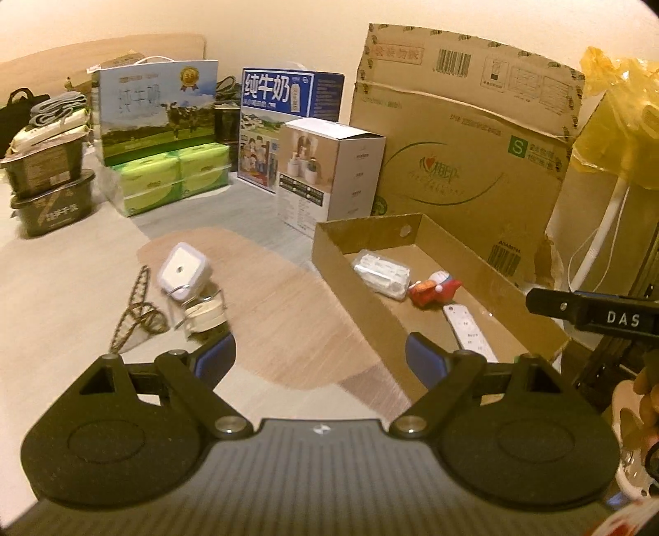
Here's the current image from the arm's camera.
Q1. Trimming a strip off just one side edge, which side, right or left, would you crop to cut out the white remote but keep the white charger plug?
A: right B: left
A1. A: right

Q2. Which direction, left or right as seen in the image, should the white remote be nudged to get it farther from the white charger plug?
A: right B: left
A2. A: right

